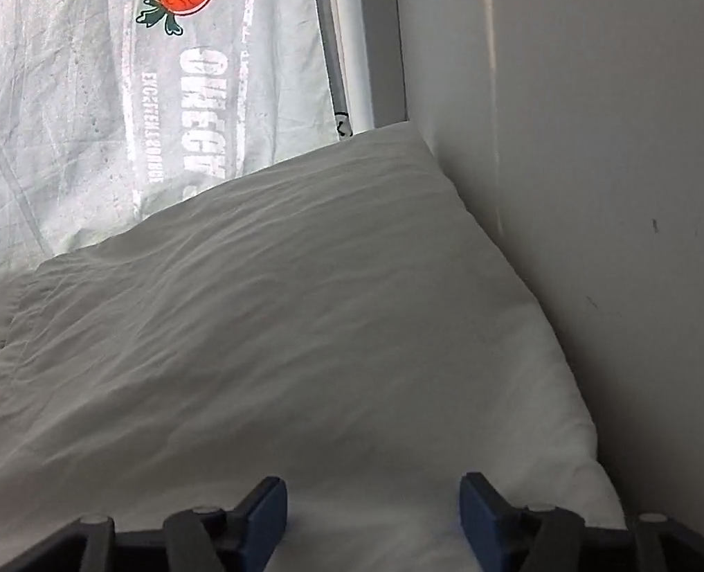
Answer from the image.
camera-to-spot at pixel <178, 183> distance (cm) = 35.5
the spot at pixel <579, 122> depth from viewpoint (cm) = 17.0
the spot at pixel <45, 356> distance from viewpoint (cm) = 23.4
